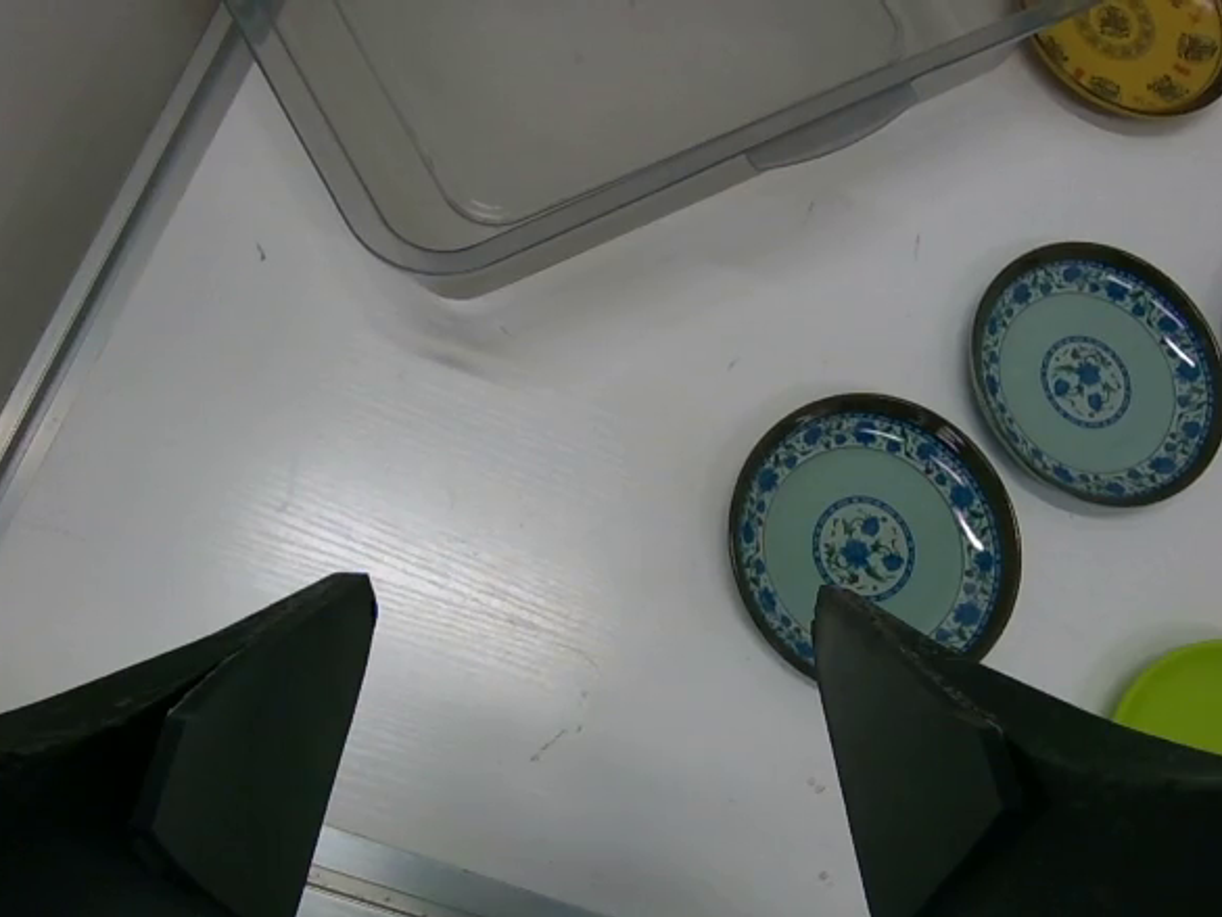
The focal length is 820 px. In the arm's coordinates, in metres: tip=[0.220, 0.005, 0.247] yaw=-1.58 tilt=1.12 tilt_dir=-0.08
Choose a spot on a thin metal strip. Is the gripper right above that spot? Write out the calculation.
Thin metal strip: at (88, 293)
Going straight down, the gripper lands at: (531, 664)
Gap right in the image ≈ -0.220 m
Gap up in the image ≈ 0.173 m
Image right, in the arm's axes = (cos(yaw), sin(yaw)) = (cos(-1.58), sin(-1.58)) = (-0.009, -1.000)
Image up, in the arm's axes = (-sin(yaw), cos(yaw)) = (1.000, -0.009)
Move = gap right × image right + gap up × image up = -0.220 × (-0.009, -1.000) + 0.173 × (1.000, -0.009) = (0.175, 0.218) m
New position = tip + move = (0.220, 0.005) + (0.175, 0.218) = (0.395, 0.223) m
Distance to move = √(0.175² + 0.218²) = 0.280 m
Lined up (within 0.02 m)? 0.280 ≥ 0.02, so no
